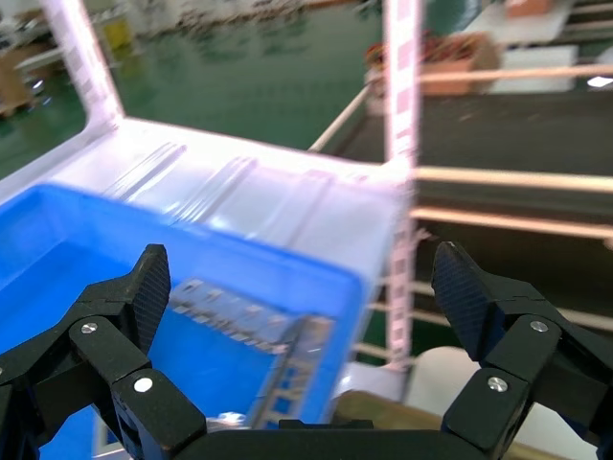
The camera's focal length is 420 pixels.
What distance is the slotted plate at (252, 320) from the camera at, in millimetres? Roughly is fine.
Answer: 356 mm
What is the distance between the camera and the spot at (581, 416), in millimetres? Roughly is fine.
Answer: 103 mm
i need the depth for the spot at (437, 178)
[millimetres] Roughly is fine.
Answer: 1066 mm
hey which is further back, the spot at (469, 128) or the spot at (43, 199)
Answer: the spot at (469, 128)
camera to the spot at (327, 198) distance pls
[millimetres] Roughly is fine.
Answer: 534 mm
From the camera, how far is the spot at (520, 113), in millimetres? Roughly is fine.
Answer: 1341 mm
